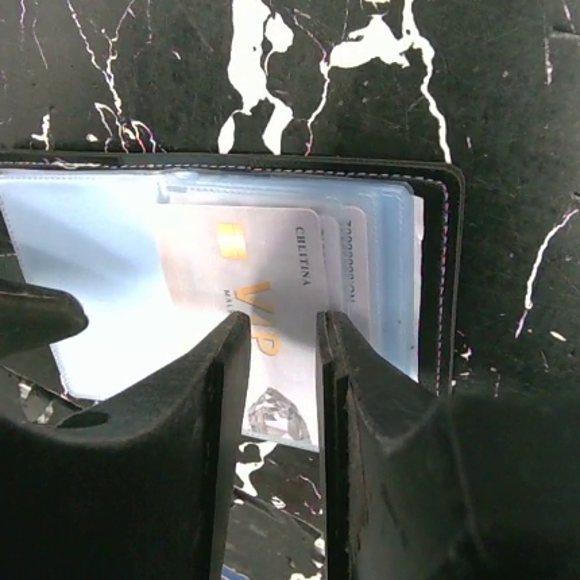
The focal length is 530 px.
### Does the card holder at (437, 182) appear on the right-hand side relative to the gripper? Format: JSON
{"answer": true}

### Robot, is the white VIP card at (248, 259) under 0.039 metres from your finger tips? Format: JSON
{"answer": true}

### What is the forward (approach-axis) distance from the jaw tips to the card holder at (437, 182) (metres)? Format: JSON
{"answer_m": 0.018}

